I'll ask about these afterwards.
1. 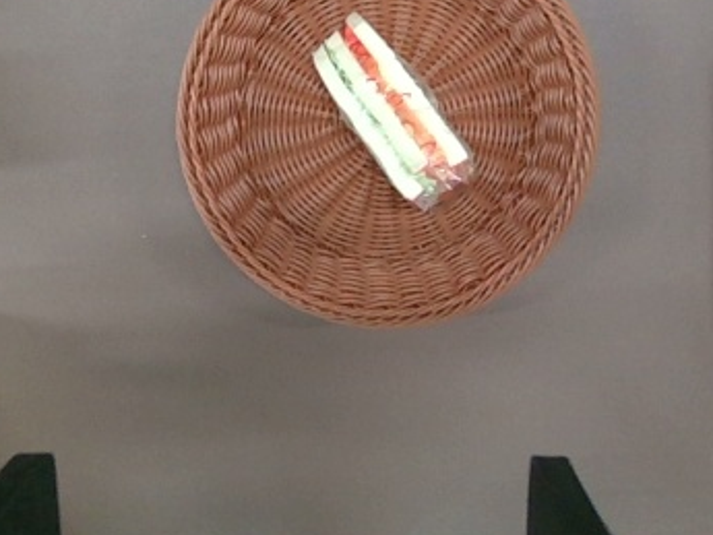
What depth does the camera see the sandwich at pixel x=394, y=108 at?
The camera is 51.1cm from the sandwich at pixel x=394, y=108.

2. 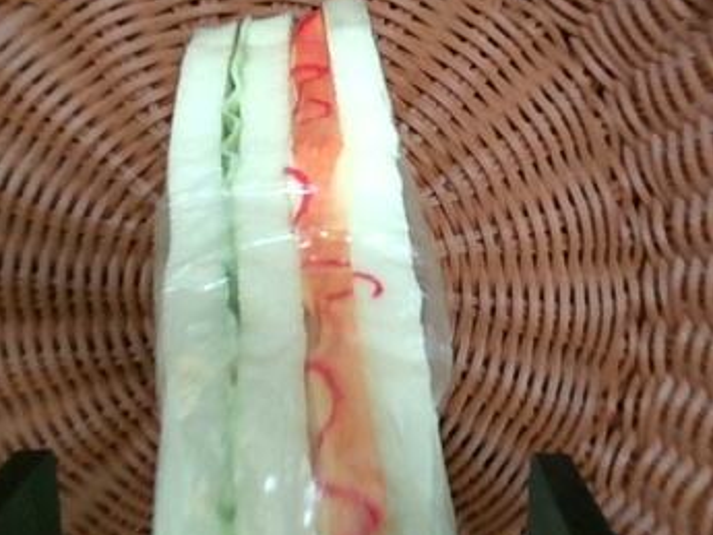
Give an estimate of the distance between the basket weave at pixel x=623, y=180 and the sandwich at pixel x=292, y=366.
Roughly 13.3cm in a straight line.

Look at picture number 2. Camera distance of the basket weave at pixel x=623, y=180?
It's 23.1cm away.

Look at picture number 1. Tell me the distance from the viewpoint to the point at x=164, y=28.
I'd say 59.0cm.

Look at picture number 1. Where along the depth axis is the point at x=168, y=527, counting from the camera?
Its depth is about 70.3cm.

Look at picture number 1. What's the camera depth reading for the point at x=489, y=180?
60.4cm from the camera.

